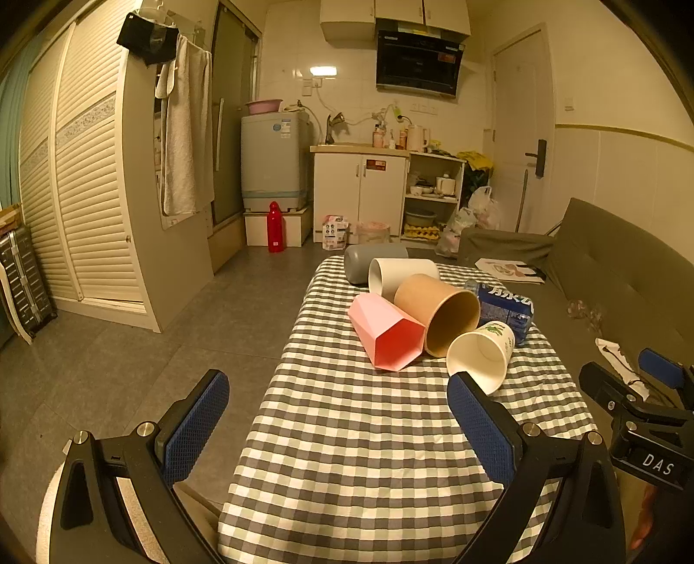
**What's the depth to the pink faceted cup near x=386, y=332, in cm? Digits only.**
25.8

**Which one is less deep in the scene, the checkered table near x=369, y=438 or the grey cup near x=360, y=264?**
checkered table

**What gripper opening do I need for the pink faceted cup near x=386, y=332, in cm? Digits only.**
6.0

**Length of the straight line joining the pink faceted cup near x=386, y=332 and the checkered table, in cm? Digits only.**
10.4

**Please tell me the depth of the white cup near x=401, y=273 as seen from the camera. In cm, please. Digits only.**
37.4

